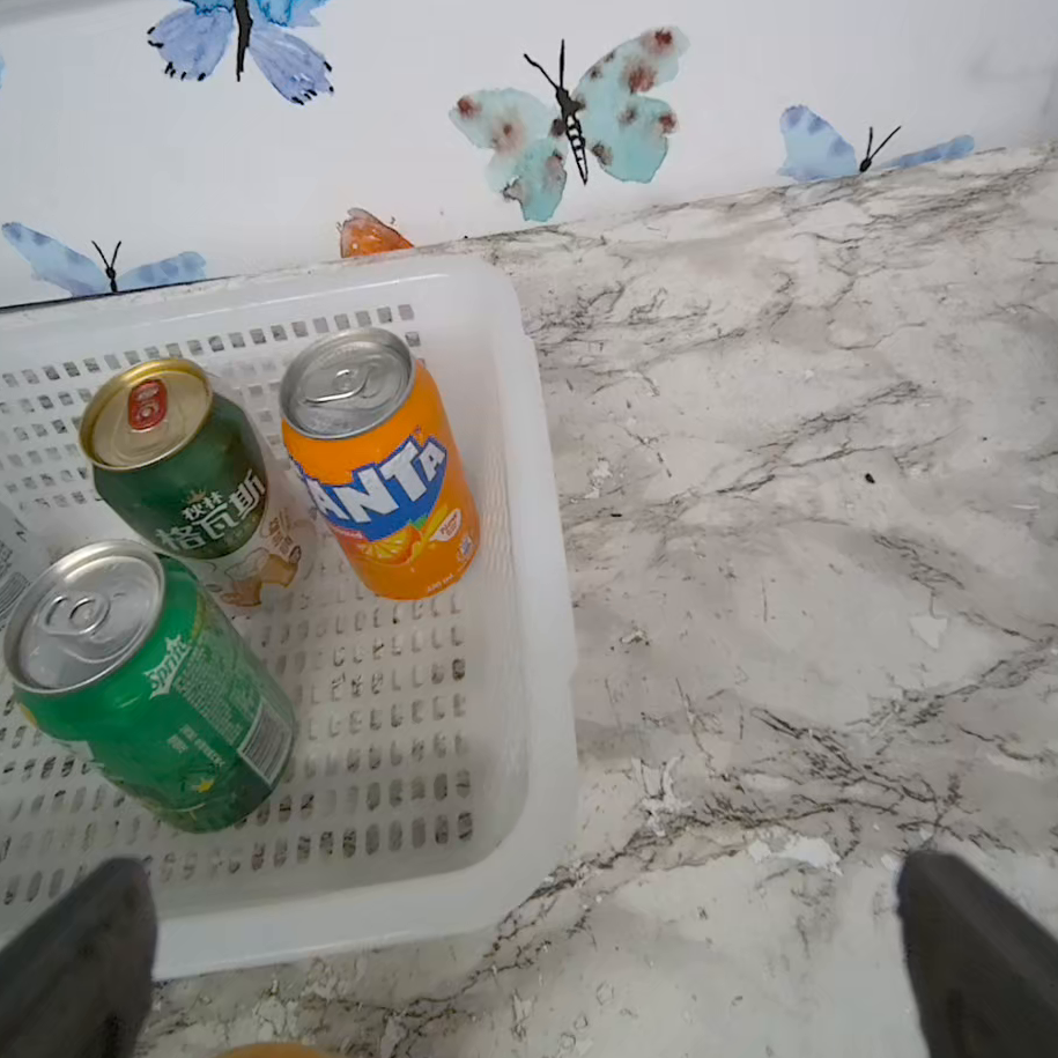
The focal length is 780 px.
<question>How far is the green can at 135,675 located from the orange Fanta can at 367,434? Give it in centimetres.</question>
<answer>The distance is about 11 centimetres.</answer>
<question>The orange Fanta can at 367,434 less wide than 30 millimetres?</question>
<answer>no</answer>
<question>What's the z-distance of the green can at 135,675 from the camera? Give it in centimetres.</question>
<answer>Approximately 24 centimetres.</answer>
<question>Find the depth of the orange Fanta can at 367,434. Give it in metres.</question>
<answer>I'd say 0.28 metres.</answer>
